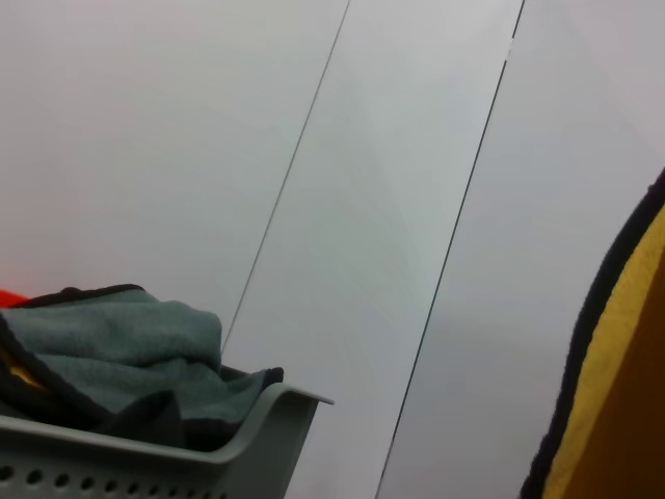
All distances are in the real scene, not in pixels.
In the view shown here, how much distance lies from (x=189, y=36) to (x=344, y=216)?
0.278 meters

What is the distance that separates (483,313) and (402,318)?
125mm

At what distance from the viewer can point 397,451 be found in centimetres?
87.9

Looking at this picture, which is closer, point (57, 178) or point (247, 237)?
point (57, 178)

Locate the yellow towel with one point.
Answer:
[623,416]

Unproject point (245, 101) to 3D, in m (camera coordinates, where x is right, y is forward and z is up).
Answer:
(-0.075, 0.597, 0.143)

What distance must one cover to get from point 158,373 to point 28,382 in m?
0.069

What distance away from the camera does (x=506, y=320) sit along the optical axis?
2.914 feet

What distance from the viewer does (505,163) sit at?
97.8 centimetres

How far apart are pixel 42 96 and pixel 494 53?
748 millimetres

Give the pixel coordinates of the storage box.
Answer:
(208, 457)

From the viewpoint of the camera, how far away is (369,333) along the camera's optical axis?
31.81 inches

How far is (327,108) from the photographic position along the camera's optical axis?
69.3cm

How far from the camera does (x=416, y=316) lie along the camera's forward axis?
89.7cm

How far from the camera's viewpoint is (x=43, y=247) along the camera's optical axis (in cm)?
46.4

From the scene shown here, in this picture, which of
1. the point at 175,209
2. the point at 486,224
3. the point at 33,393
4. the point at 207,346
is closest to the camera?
the point at 33,393

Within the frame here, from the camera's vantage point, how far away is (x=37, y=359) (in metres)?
0.291

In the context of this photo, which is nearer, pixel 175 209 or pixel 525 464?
pixel 175 209

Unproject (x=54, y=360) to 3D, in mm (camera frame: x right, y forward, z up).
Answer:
(-126, 297, -50)
